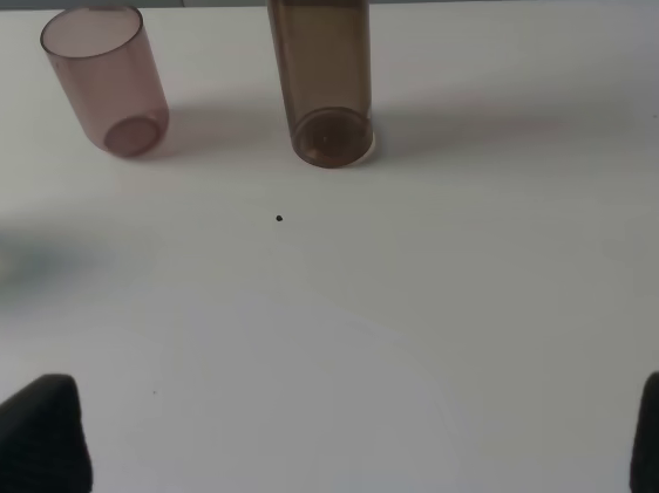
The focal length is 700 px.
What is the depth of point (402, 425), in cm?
36.1
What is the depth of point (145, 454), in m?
0.360
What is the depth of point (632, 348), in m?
0.382
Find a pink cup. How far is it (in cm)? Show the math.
Position in the image: (106, 79)
Edges: (85, 8), (127, 157)
Size in the image = √((127 − 85)² + (157 − 8)²) = 155 px
Real size ≈ 10.4 cm
Depth = focal length × real size / size in the image = 700 × 10.4 / 155 = 47.0 cm
